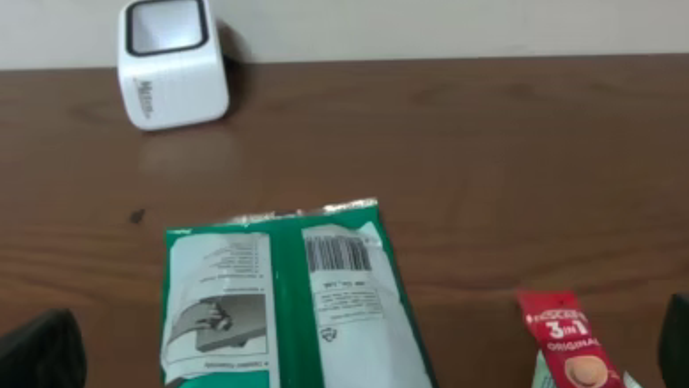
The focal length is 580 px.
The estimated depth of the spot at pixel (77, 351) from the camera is 0.10 metres.
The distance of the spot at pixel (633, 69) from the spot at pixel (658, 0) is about 0.07 metres.
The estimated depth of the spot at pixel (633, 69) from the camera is 0.55 metres.
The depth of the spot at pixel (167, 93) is 0.49 metres.
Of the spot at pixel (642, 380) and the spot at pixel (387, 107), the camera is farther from the spot at pixel (387, 107).
